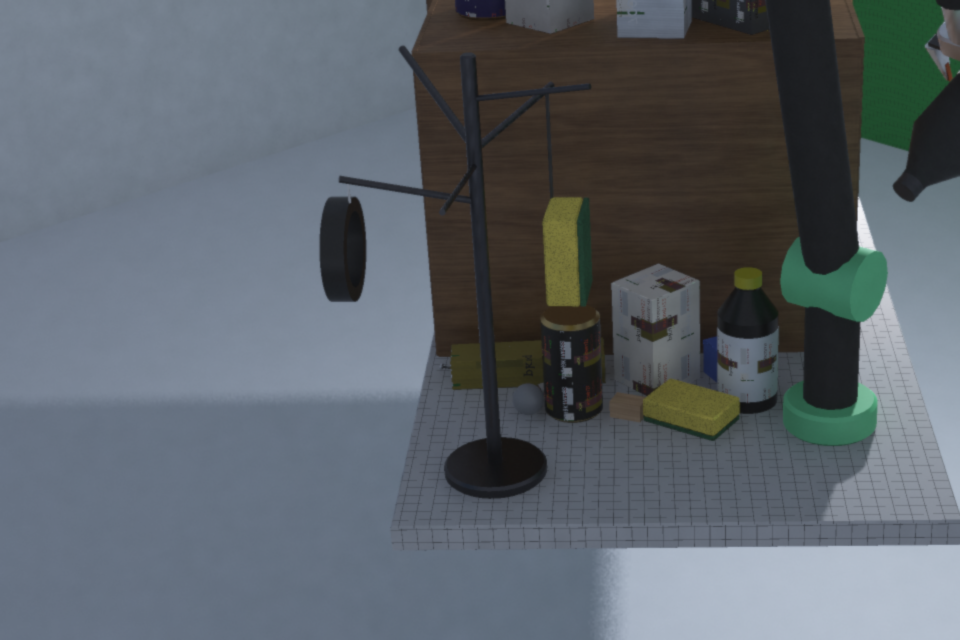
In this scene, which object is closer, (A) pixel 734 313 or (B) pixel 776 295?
(A) pixel 734 313

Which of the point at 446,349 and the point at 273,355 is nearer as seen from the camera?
the point at 446,349

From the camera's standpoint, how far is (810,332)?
1825mm

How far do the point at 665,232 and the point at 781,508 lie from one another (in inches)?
15.53

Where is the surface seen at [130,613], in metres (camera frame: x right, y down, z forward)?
(-0.665, 0.559, 3.278)

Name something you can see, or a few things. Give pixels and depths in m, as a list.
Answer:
- box (656,328): 1.928 m
- block (627,407): 1.919 m

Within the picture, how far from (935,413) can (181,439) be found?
1.672 meters

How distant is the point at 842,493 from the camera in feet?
5.785

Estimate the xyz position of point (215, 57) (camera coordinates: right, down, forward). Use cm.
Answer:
(-80.7, -80.1, 525.7)

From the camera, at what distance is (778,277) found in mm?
2007

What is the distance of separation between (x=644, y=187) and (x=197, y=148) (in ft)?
11.572

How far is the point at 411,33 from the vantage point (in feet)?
18.745

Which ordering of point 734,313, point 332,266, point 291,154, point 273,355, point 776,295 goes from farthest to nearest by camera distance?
1. point 291,154
2. point 273,355
3. point 776,295
4. point 734,313
5. point 332,266

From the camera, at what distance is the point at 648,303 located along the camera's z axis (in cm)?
191.5

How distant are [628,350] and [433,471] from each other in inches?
11.07

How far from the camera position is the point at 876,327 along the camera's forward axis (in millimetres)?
2092

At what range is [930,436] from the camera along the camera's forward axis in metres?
1.854

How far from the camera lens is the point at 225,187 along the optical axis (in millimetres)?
5264
